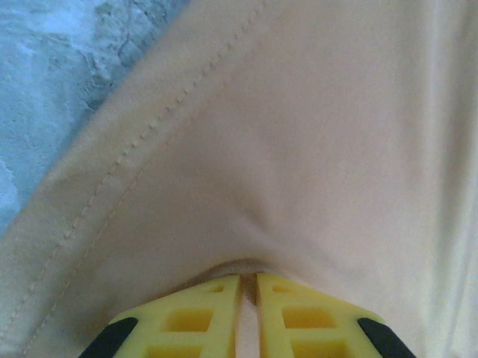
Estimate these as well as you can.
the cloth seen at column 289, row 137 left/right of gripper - right
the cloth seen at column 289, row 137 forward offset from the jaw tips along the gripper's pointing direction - 1.8 cm
